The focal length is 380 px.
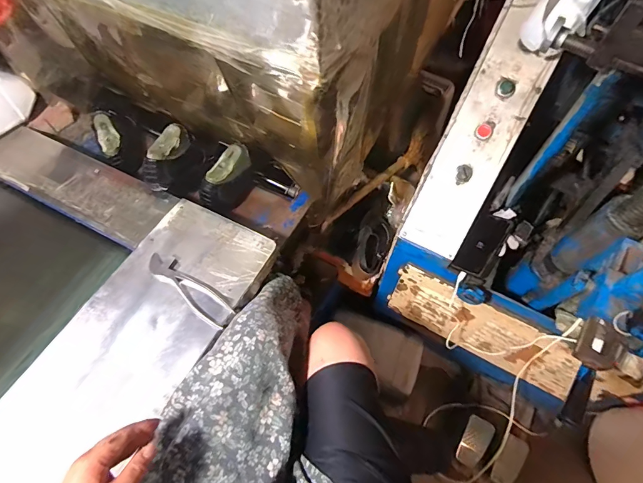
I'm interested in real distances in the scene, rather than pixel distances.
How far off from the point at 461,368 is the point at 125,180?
1170 mm

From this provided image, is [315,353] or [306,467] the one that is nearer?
[306,467]

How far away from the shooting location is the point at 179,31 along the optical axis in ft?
1.878

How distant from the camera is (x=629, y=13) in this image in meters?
0.492

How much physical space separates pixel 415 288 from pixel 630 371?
451 millimetres

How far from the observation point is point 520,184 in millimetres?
837

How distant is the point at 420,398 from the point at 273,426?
2.971ft

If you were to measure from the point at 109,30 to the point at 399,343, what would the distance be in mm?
1105

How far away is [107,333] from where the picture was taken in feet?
1.977

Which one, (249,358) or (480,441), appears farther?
(480,441)

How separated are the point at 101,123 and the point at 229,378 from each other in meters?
0.641

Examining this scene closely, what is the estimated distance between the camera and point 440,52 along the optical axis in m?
1.907

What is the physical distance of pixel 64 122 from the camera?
3.087ft

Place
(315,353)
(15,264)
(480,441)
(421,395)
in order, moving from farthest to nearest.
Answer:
(421,395)
(480,441)
(15,264)
(315,353)

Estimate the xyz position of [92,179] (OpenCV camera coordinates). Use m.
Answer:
(-0.477, -0.129, 0.795)

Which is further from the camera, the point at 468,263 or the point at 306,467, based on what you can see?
the point at 468,263

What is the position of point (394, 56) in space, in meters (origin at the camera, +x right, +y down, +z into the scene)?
(0.146, -0.368, 0.762)

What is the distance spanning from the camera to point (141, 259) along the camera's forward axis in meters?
0.677

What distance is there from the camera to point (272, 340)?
1.895 ft

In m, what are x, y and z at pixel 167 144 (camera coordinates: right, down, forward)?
(-0.303, -0.191, 0.750)

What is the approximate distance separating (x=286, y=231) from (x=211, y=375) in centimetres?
34.3

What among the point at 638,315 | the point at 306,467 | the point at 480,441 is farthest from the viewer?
the point at 480,441

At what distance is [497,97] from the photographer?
766mm
